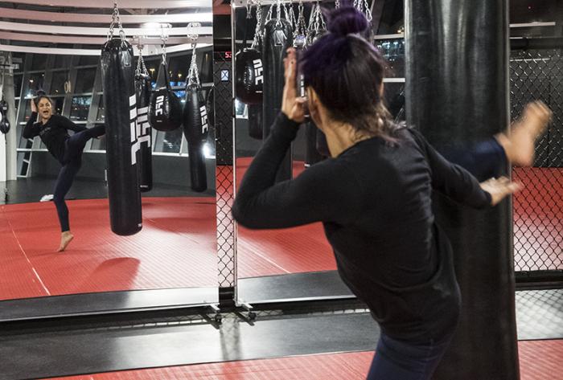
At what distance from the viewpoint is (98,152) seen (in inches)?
218

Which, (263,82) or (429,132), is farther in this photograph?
(263,82)

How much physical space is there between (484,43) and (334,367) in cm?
175

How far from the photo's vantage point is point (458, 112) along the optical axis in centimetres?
168

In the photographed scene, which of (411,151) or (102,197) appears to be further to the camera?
(102,197)

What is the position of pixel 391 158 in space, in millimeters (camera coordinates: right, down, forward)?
(215, -61, 1221)

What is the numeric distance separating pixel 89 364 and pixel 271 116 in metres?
1.61

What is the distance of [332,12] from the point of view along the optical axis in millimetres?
1286

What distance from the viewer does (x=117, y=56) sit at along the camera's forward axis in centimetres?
371

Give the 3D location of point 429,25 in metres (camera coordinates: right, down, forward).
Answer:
(0.40, -0.45, 1.71)

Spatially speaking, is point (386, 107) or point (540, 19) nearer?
point (386, 107)

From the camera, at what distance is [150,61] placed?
5.02 m

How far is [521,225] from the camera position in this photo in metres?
6.65

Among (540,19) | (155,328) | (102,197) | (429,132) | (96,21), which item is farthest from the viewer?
(540,19)

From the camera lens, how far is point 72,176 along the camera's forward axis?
5.19 metres

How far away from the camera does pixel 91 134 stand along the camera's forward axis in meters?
4.73

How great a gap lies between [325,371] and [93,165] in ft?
10.8

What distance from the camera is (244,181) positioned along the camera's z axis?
126 cm

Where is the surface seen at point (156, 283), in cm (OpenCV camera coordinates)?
(-93, 70, 464)

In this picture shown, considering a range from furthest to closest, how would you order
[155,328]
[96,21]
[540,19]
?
[540,19]
[96,21]
[155,328]

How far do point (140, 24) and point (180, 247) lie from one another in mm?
2018

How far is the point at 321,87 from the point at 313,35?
2976 millimetres

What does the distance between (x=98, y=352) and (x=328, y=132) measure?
7.75 ft
